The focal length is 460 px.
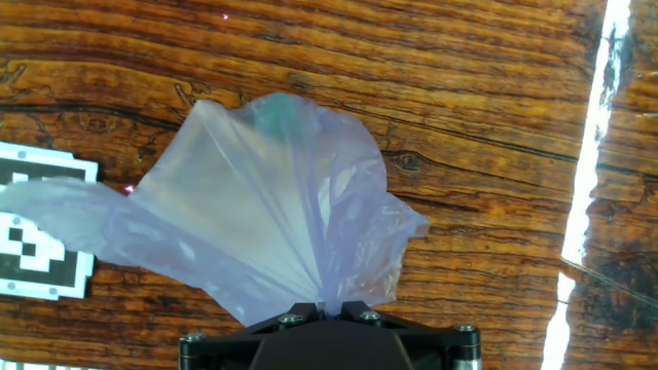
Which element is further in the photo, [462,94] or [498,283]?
[498,283]

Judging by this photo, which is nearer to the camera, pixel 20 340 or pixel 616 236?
pixel 20 340

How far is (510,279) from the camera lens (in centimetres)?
64.3

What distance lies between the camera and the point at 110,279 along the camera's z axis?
23.39 inches

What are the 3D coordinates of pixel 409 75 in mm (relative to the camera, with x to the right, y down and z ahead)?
(98, -148, 594)

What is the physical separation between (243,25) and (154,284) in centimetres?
34.5

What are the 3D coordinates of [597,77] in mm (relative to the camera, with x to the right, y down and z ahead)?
(350, -151, 614)

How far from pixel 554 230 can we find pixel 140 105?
0.566m

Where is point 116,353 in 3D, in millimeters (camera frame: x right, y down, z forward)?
(-282, 210, 608)

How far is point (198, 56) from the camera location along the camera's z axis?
0.568 meters

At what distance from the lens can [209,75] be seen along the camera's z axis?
572mm

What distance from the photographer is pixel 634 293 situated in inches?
25.95

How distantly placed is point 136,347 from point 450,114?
0.511 meters

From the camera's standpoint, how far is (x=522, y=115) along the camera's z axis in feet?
2.011

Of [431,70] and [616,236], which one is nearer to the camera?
[431,70]

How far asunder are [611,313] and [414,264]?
295 mm

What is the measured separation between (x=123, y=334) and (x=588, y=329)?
0.637 meters

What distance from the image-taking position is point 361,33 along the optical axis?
1.906ft

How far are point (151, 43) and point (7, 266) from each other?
32.9 centimetres

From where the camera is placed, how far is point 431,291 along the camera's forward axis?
2.086ft

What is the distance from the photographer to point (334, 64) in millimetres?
583
